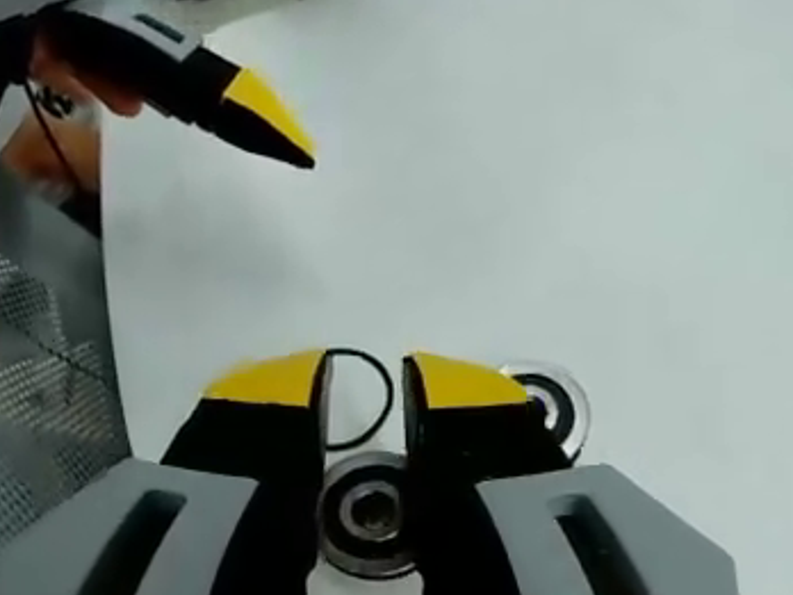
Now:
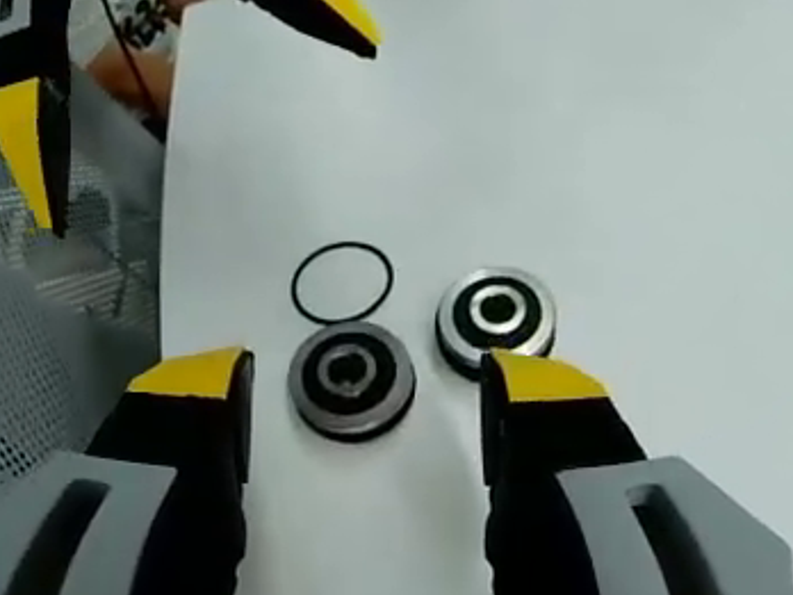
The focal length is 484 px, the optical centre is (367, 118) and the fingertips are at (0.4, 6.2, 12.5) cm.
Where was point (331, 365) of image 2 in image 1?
[354, 506]
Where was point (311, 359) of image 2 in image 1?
[331, 498]
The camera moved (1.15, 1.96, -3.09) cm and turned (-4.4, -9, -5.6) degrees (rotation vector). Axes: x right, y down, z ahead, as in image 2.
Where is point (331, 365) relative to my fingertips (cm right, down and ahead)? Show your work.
In image 1: (354, 506)
Lens distortion: too large to triangulate
Depth by eye ≈ 14.5 cm
Right of the camera ≈ -1.2 cm
Down from the camera ≈ 8.2 cm
Offset = (right, down, depth) - fingertips = (-1.2, 8.2, 14.5) - (0.4, 6.2, 12.5) = (-1.6, 2.0, 2.0) cm
Between the fingers? no
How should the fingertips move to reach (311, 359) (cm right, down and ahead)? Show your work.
In image 1: (331, 498)
Lens distortion: too large to triangulate
Depth by eye ≈ 14.9 cm
Right of the camera ≈ -1.9 cm
Down from the camera ≈ 8.2 cm
Offset = (right, down, depth) - fingertips = (-1.9, 8.2, 14.9) - (0.4, 6.2, 12.5) = (-2.3, 2.0, 2.4) cm
Between the fingers? no
